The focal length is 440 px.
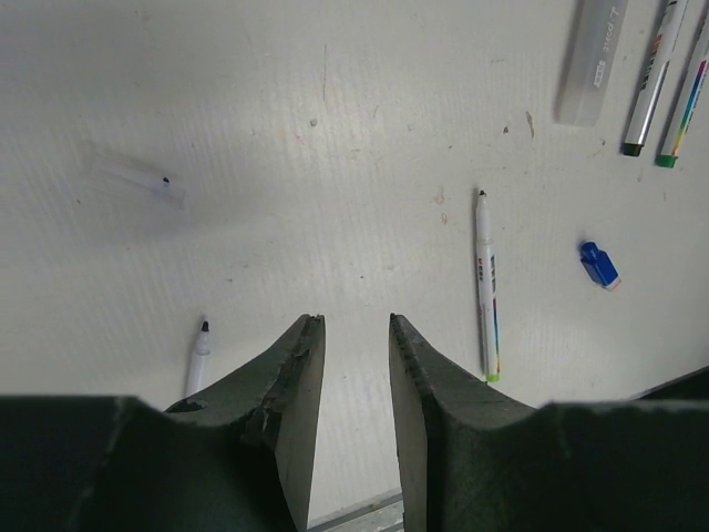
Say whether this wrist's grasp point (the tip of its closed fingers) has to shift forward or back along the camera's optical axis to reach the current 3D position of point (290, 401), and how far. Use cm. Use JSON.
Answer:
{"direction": "back", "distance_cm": 6.9}

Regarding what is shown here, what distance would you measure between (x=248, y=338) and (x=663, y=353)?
33.1cm

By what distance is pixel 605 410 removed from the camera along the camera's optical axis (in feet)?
0.108

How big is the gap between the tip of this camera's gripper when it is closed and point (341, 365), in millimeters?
118

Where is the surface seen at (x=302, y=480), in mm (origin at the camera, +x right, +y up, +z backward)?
(-12, -49, -101)

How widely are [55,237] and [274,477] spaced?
0.593 ft

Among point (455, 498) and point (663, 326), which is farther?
point (663, 326)

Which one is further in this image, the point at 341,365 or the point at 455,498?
the point at 341,365

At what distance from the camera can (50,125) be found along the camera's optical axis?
0.586ft

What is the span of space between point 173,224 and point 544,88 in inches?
8.34

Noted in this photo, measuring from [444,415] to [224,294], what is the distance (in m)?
0.181

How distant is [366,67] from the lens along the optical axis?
8.24 inches

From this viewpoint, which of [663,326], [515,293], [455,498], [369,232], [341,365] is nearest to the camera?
[455,498]

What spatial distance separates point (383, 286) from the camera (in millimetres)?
252

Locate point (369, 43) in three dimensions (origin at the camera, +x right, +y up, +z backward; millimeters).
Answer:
(7, 108, -206)

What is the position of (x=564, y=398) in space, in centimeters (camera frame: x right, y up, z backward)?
(16.1, -9.8, -33.2)

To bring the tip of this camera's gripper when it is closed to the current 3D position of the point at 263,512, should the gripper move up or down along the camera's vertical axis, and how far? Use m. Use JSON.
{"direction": "down", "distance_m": 0.021}

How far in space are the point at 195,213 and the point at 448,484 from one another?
0.183 meters

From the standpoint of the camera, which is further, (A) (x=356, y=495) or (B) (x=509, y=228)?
(A) (x=356, y=495)

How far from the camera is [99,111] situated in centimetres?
18.2

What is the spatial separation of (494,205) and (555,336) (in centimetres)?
11.6

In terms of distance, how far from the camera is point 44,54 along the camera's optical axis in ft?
0.560

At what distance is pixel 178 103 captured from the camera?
0.624 ft

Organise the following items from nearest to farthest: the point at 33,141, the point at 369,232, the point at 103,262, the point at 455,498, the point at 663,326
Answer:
1. the point at 455,498
2. the point at 33,141
3. the point at 103,262
4. the point at 369,232
5. the point at 663,326

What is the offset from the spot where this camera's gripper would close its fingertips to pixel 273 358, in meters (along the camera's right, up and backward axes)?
(-0.019, -0.002, 0.049)

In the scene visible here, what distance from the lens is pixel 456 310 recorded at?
0.898 ft

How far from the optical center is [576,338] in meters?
0.315
